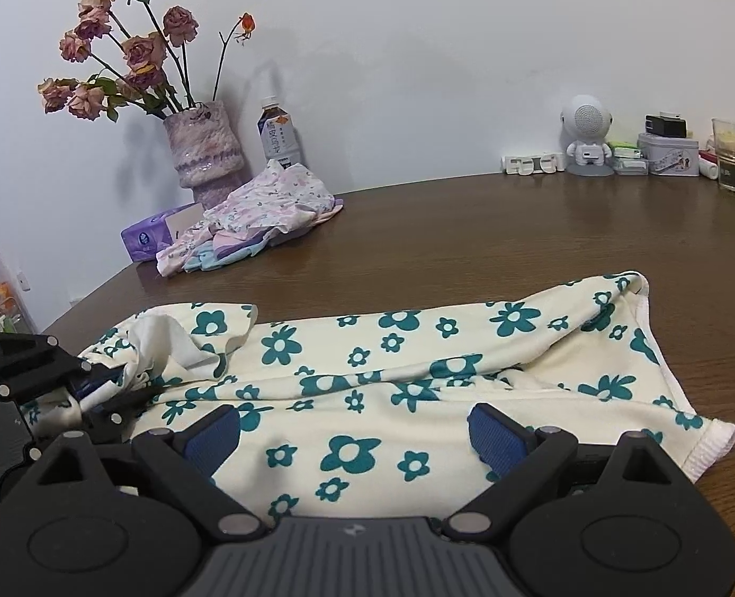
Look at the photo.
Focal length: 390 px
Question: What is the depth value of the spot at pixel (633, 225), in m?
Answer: roughly 0.342 metres

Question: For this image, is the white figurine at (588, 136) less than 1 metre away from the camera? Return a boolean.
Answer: true

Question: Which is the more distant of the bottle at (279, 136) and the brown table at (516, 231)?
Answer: the bottle

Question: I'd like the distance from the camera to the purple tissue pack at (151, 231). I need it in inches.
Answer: roughly 23.0 inches

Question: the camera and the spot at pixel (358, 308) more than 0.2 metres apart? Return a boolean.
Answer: true

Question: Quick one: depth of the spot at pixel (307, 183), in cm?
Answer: roughly 61.5 centimetres

